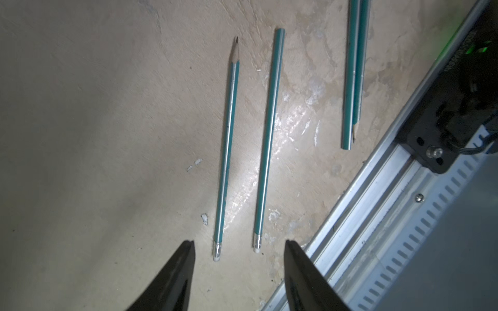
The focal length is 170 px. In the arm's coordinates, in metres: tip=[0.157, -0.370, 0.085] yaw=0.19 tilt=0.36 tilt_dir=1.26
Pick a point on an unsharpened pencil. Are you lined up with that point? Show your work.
Unsharpened pencil: at (269, 137)
Going straight down, the gripper lands at: (230, 200)
Error right in the picture: about 0.034 m
Error up in the picture: about 0.053 m
Picture right, in the arm's axes = (cos(yaw), sin(yaw)) = (cos(0.19), sin(0.19)) = (0.982, 0.189)
Picture up, in the arm's axes = (-sin(yaw), cos(yaw)) = (-0.189, 0.982)
Move = error right * picture right + error up * picture up = 0.034 * (0.982, 0.189) + 0.053 * (-0.189, 0.982) = (0.023, 0.058) m
Goal = tip + move = (0.157, -0.370) + (0.023, 0.058) = (0.180, -0.312) m
Length of the move = sqrt(0.023^2 + 0.058^2) = 0.062 m
Lined up (within 0.02 m)? 0.062 >= 0.02, so no
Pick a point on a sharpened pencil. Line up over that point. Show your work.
Sharpened pencil: at (226, 150)
Going straight down, the gripper lands at: (230, 200)
Error right in the picture: about -0.003 m
Error up in the picture: about 0.042 m
Picture right, in the arm's axes = (cos(yaw), sin(yaw)) = (cos(0.19), sin(0.19)) = (0.982, 0.189)
Picture up, in the arm's axes = (-sin(yaw), cos(yaw)) = (-0.189, 0.982)
Move = error right * picture right + error up * picture up = -0.003 * (0.982, 0.189) + 0.042 * (-0.189, 0.982) = (-0.011, 0.041) m
Goal = tip + move = (0.157, -0.370) + (-0.011, 0.041) = (0.146, -0.329) m
Length of the move = sqrt((-0.011)^2 + 0.041^2) = 0.042 m
Lined up to begin with (within 0.02 m)? 0.042 >= 0.02, so no
